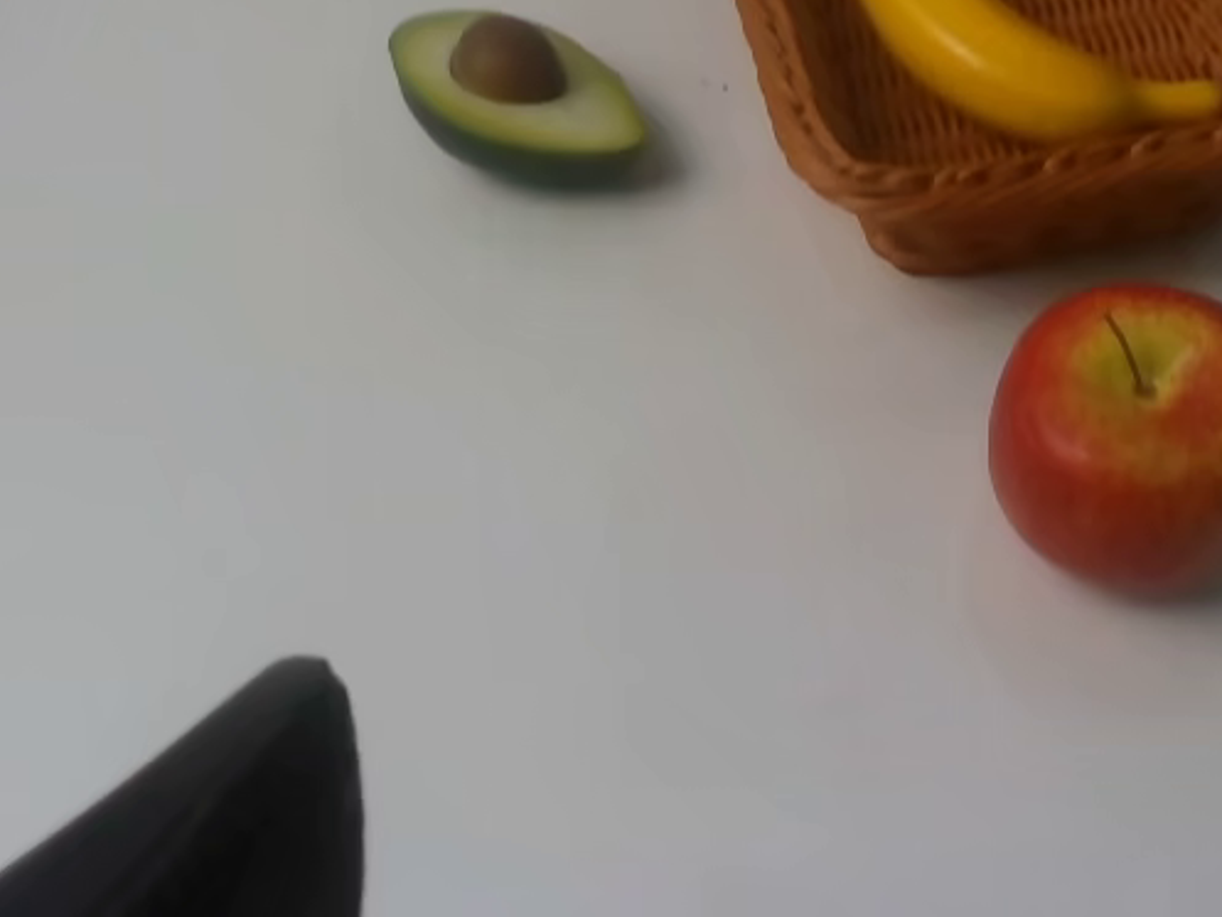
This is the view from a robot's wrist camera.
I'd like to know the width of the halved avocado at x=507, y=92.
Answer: I'd say 0.052 metres.
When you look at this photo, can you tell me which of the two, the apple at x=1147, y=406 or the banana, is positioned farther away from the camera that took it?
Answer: I'd go with the banana.
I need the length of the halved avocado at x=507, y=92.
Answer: It's 0.088 metres long.
